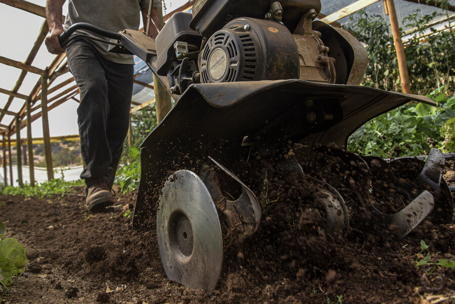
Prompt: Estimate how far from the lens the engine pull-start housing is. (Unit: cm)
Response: I'd say 139cm.

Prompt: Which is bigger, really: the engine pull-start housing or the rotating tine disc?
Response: Going with the rotating tine disc.

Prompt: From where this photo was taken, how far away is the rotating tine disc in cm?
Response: Its depth is about 135cm.

